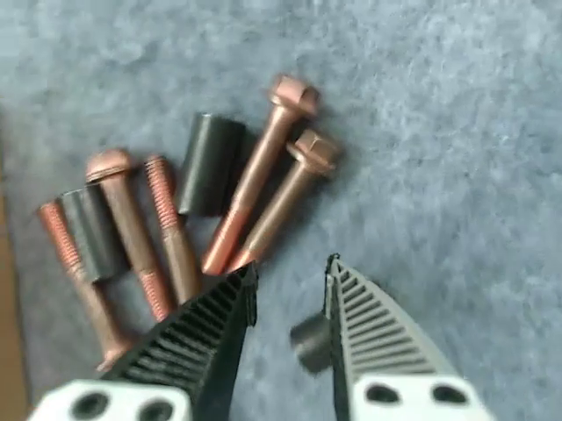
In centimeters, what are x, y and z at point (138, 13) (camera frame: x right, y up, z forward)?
(-5.3, 7.3, 14.7)

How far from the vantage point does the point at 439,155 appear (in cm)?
13.2

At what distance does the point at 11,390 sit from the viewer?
0.542 ft

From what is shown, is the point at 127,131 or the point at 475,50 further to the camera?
the point at 127,131

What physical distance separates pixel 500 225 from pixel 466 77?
5.0 cm

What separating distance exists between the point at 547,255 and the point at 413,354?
0.07 meters

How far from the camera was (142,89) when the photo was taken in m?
0.15

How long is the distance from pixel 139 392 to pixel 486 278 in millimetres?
113

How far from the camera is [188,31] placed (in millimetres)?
144

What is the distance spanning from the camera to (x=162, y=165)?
5.76 inches

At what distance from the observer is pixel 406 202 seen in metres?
0.14

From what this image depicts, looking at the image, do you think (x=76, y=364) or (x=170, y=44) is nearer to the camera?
(x=170, y=44)

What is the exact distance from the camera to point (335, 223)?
14.2 cm

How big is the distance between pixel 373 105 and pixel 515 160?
1.91 inches

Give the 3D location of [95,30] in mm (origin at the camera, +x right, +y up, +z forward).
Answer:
(-71, 68, 151)

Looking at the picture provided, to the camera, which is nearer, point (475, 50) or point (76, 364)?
point (475, 50)

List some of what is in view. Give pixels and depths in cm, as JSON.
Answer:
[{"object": "bolts", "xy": [264, 171], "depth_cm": 13.6}]

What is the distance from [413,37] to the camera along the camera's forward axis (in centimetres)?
13.0
